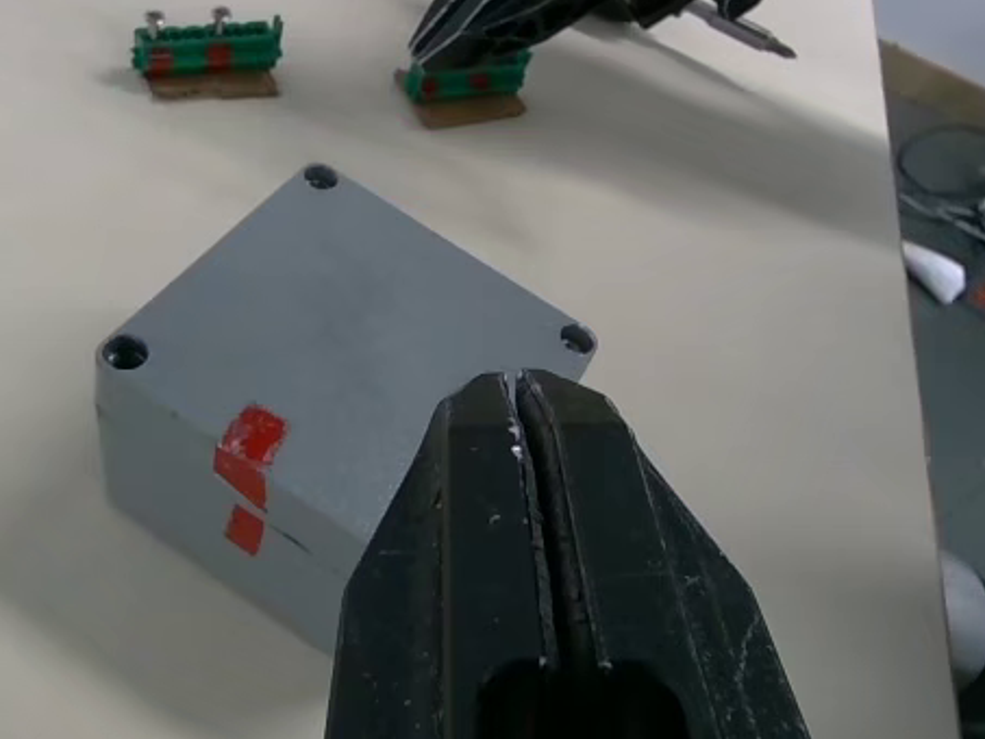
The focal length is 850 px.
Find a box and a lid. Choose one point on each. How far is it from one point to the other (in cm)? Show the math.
Box: at (203, 468), depth ≈ 15.3 cm
Lid: at (355, 311), depth ≈ 17.2 cm
Offset in the image plane ≈ 3.9 cm
Depth offset = 17.2 − 15.3 = 1.9 cm
Straight-line distance = √(offset in the image plane² + depth offset²) = √(3.9² + 1.9²) = 4.3 cm
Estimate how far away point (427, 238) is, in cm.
19.1
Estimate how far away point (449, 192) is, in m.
0.277
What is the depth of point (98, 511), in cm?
18.0
